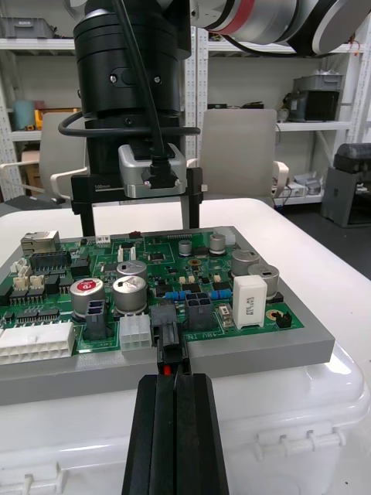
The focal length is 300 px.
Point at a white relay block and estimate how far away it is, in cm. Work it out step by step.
Pixel: (249, 296)
Edge pixels: (249, 325), (250, 276)
Size in the image = √((250 - 249)² + (325 - 276)²) = 49 px
True size ≈ 2.5 cm
Depth = focal length × true size / size in the image = 300 × 2.5 / 49 = 15.3 cm
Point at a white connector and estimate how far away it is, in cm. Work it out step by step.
Pixel: (52, 341)
Edge pixels: (34, 326), (38, 360)
Size in the image = √((38 - 34)² + (360 - 326)²) = 34 px
True size ≈ 1.6 cm
Depth = focal length × true size / size in the image = 300 × 1.6 / 34 = 14.1 cm
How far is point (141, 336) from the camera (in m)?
0.139
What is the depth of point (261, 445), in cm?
15.7
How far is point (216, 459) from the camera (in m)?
0.079
